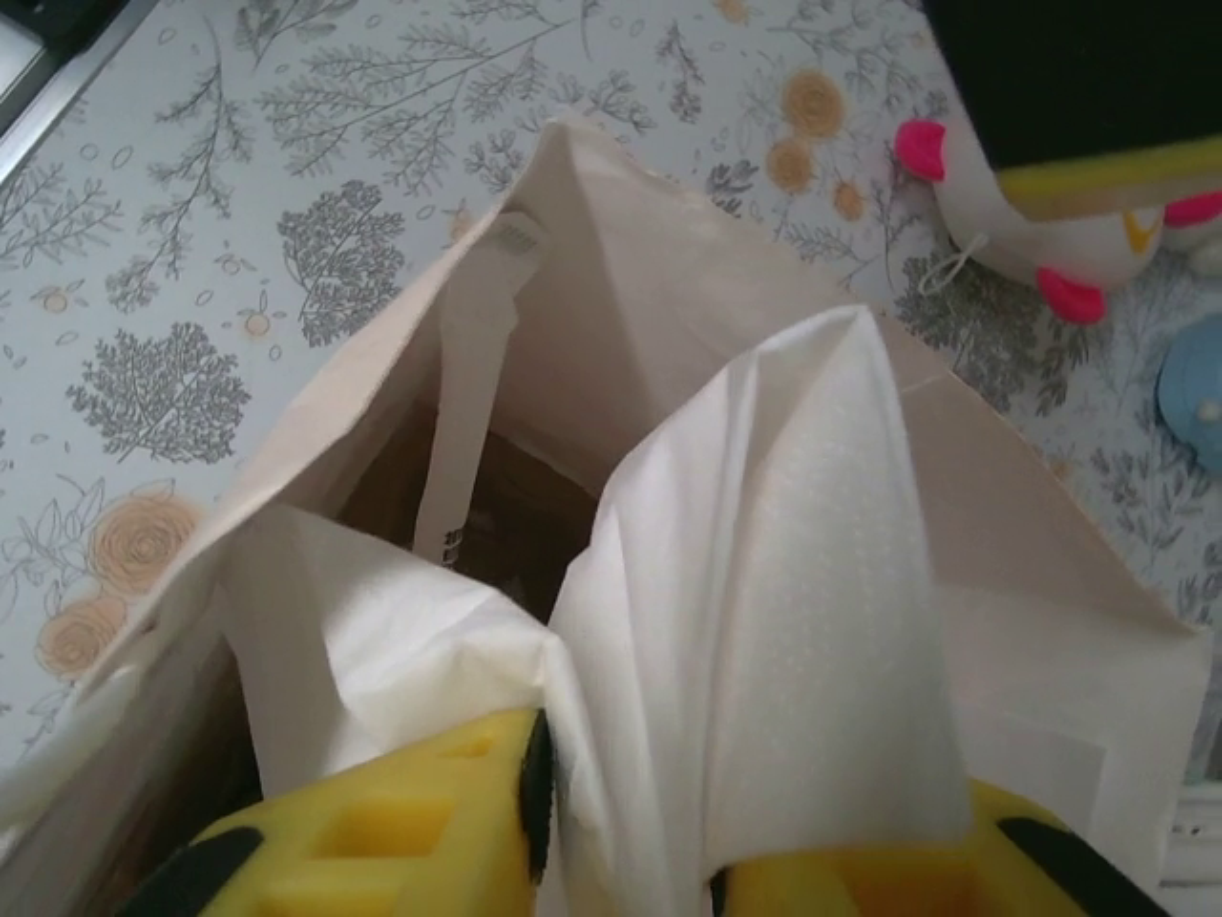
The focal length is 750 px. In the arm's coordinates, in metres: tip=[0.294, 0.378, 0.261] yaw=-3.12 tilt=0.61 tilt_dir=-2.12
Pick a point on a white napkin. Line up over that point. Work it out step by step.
White napkin: at (783, 612)
Going straight down, the gripper lands at: (626, 742)
Offset right in the image: about 0.006 m
Offset up in the image: about 0.019 m
Image right, in the arm's axes = (cos(yaw), sin(yaw)) = (cos(-3.12), sin(-3.12)) = (-1.000, -0.022)
Image up, in the arm's axes = (-sin(yaw), cos(yaw)) = (0.022, -1.000)
Move = offset right * image right + offset up * image up = 0.006 * (-1.000, -0.022) + 0.019 * (0.022, -1.000) = (-0.006, -0.019) m
Target = tip + move = (0.294, 0.378) + (-0.006, -0.019) = (0.288, 0.359) m
Distance to move = sqrt((-0.006)^2 + (-0.019)^2) = 0.01992 m
Lined up before moving (within 0.02 m)? 0.01992 < 0.02, so yes
